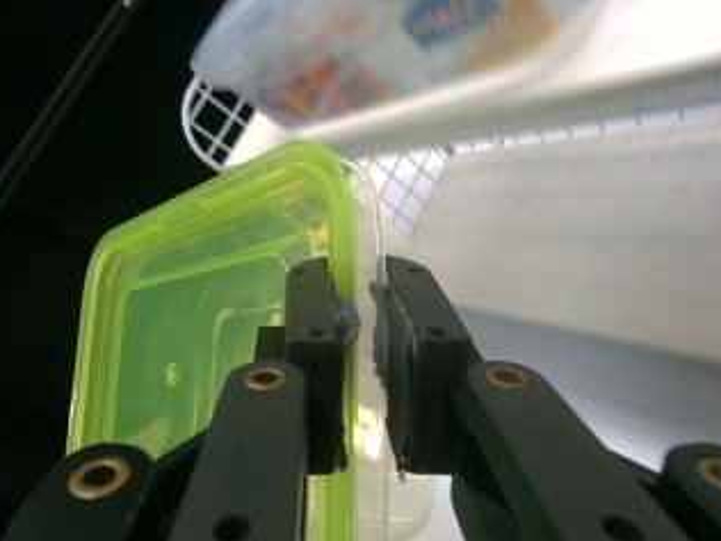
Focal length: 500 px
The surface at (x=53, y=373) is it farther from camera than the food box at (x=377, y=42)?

Yes.

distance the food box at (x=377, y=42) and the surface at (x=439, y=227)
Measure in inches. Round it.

12 inches.

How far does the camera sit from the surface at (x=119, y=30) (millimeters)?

1047 millimeters.

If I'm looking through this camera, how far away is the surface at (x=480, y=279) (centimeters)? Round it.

39 centimeters.

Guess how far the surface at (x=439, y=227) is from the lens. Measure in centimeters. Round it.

46 centimeters.

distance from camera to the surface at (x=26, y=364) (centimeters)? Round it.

102 centimeters.

